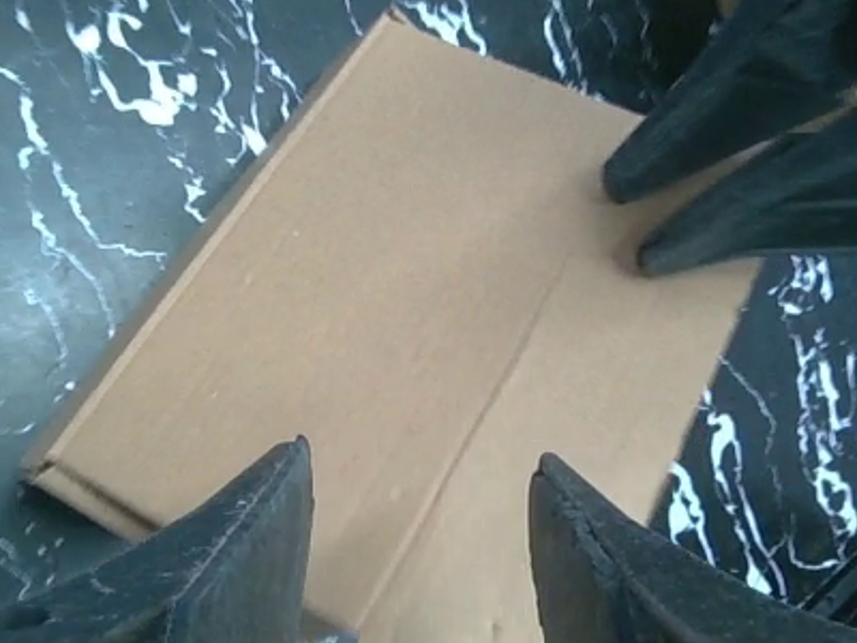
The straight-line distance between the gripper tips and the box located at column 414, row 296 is 3.3 inches.
